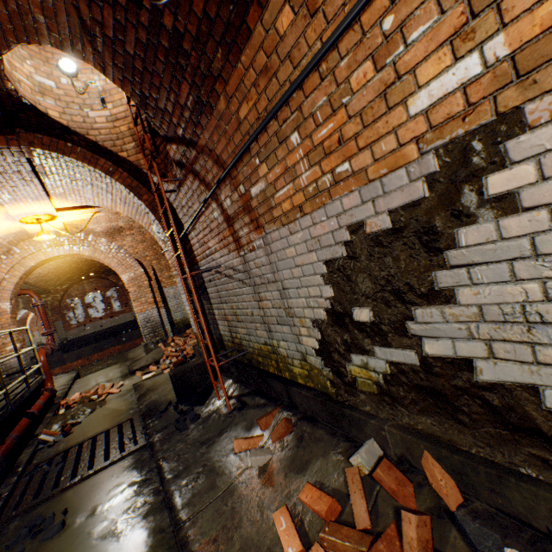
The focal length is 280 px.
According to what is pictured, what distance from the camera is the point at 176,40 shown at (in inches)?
86.6

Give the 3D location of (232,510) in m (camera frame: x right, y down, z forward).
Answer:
(-0.36, 1.92, 2.26)

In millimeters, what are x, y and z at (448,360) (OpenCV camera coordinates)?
(934, 461, 1498)

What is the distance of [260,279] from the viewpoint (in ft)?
9.88

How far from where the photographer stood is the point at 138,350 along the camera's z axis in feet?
37.2

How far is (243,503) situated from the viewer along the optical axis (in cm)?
228

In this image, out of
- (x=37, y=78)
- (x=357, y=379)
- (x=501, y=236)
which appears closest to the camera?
(x=501, y=236)

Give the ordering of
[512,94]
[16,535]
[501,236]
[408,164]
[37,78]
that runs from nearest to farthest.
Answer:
[512,94]
[501,236]
[408,164]
[16,535]
[37,78]

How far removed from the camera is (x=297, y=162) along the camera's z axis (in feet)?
6.55

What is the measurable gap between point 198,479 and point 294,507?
3.92 feet

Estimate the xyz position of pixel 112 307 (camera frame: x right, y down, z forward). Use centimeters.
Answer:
(-1318, 254, 2225)

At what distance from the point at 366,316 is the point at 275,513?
5.15ft

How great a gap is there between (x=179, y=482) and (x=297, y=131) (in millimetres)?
3415

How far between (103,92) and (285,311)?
4.33 meters

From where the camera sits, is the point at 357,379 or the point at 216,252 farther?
the point at 216,252

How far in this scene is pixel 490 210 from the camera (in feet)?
3.80

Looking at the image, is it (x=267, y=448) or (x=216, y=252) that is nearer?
(x=267, y=448)

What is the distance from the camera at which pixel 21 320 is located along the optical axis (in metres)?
30.3

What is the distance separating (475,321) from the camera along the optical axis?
1.33 meters

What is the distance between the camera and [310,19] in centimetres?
150

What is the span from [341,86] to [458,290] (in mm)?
1250

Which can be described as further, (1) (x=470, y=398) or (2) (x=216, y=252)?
(2) (x=216, y=252)

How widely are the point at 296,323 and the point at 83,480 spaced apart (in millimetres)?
3588
